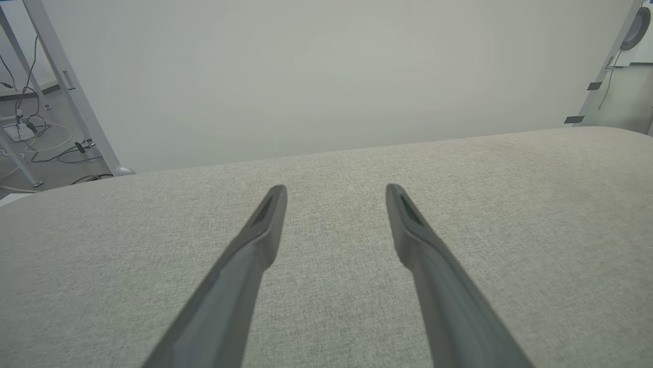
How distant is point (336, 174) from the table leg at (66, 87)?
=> 576 mm
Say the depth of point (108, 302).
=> 164 mm
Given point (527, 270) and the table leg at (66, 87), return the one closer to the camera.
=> Point (527, 270)
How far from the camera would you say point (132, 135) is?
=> 525 mm
